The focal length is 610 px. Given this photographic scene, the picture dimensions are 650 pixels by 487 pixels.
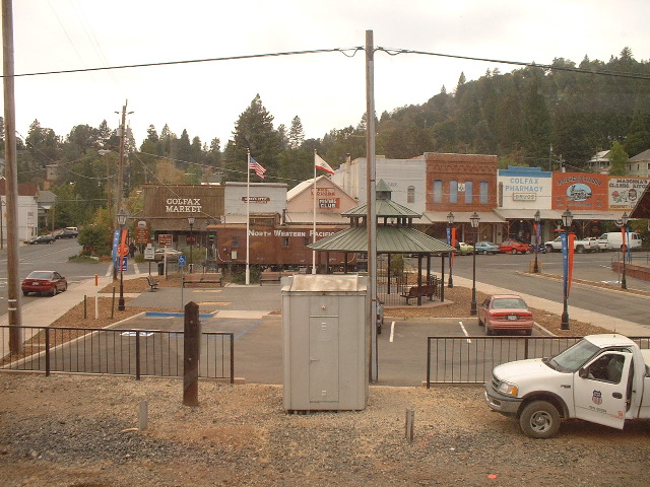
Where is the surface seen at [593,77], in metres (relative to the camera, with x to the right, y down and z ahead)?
(33.50, -20.71, 76.50)

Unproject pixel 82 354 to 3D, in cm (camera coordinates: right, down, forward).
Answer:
(-636, 292, 1611)

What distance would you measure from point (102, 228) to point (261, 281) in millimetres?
29032

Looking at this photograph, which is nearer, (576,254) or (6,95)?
(6,95)

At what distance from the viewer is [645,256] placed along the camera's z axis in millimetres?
58094

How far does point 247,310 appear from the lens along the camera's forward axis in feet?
89.4

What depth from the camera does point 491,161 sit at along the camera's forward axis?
66.2m

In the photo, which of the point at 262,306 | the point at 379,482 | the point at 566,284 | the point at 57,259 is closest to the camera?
the point at 379,482

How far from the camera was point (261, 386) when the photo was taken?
12.7m

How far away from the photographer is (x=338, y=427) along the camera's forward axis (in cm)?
988

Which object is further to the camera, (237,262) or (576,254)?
(576,254)

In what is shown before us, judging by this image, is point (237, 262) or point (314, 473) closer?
point (314, 473)

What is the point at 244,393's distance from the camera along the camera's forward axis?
39.6 feet

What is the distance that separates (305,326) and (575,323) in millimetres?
16566

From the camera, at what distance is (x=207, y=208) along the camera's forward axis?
6494cm

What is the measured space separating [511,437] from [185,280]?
31.1 m

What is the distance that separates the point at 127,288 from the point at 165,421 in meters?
27.1

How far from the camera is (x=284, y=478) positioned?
313 inches

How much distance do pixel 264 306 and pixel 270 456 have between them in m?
20.0

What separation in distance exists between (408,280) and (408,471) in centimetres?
3196

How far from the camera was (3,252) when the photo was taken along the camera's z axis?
2783 inches

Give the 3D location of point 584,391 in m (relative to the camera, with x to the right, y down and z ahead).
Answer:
(4.01, 2.28, 9.48)

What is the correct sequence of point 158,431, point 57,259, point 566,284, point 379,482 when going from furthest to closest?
point 57,259 → point 566,284 → point 158,431 → point 379,482
